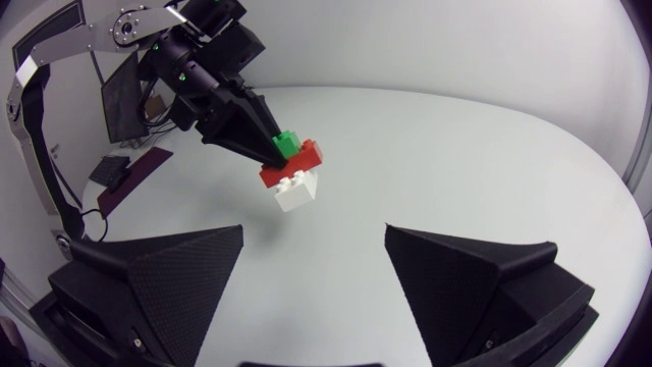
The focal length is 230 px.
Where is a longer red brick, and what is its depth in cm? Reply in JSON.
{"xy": [292, 162], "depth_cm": 22.5}
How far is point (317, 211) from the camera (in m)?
0.369
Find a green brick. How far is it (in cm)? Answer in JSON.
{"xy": [287, 143], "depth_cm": 21.9}
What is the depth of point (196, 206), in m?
0.441
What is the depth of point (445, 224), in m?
0.292
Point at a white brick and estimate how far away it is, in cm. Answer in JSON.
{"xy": [296, 191], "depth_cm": 20.4}
